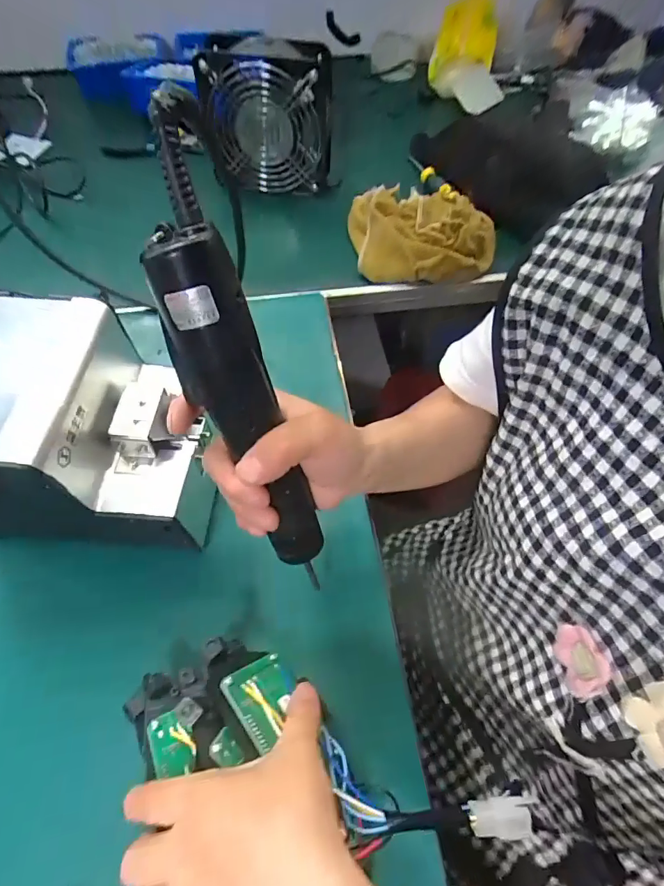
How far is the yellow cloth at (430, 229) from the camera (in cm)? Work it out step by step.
Opposite edges: (348, 234), (495, 234)
Physical size ≈ 17.5 cm
Apparent size = 495 - 348 = 147 px
Focal length ≈ 450 px
Depth = focal length × physical size / apparent size = 450 × 17.5 / 147 = 53.6 cm
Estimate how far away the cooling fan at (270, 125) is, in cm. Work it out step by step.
Opposite edges: (263, 36), (264, 194)
Physical size ≈ 19.2 cm
Apparent size = √((264 - 263)² + (194 - 36)²) = 158 px
Depth = focal length × physical size / apparent size = 450 × 19.2 / 158 = 54.7 cm
